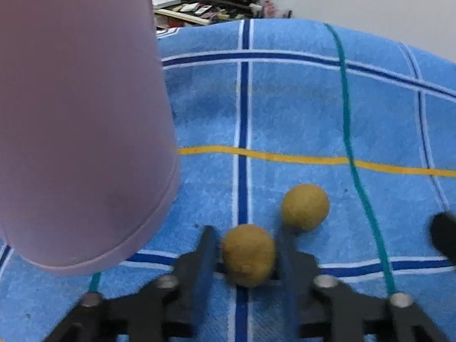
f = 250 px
**I need the width of the brownish-yellow round fruit at (247,246).**
2.3 cm

**Can you see whether the tall lilac container at (47,119) or the brownish-yellow round fruit at (247,246) is farther from the camera?**
the brownish-yellow round fruit

**How far does the blue checked cloth at (261,84) lie from the point of view of this shot?**
17.4 cm

